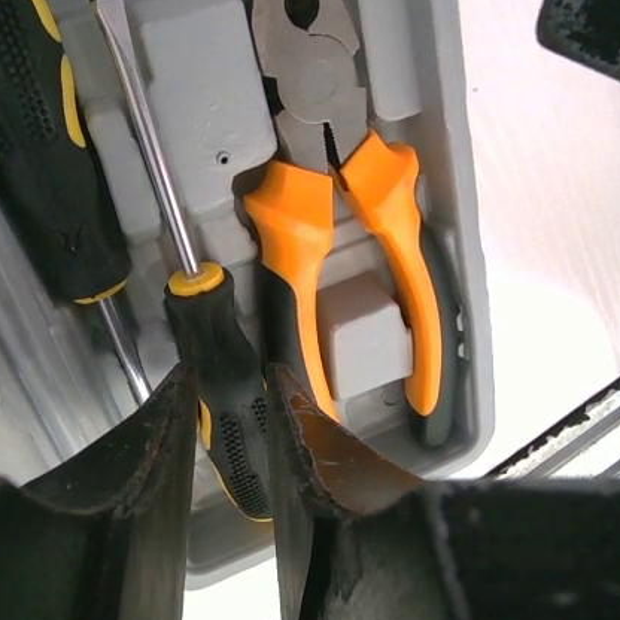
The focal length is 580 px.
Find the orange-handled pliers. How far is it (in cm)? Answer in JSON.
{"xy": [304, 32], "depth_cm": 13.1}
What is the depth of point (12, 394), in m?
0.14
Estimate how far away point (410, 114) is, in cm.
14.9
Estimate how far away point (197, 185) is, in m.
0.14
